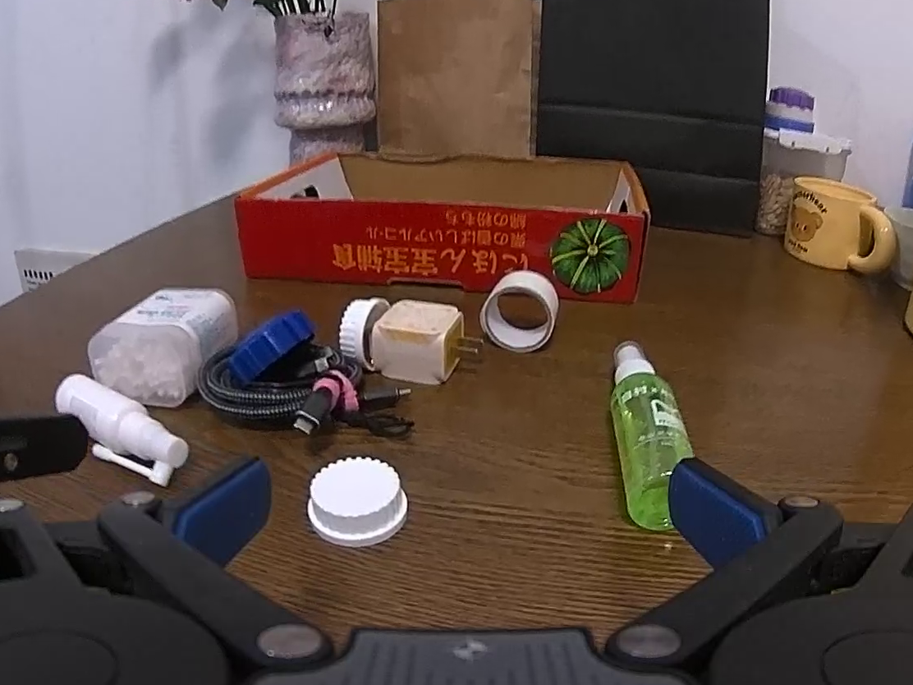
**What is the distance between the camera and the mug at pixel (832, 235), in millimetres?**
536

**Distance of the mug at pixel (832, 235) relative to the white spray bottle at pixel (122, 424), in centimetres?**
61.6

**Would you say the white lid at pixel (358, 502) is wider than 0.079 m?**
no

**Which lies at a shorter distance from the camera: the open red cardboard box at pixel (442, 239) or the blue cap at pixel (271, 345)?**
blue cap

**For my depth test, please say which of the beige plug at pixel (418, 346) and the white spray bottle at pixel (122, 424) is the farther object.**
beige plug

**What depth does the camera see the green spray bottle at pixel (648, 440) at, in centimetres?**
24.7

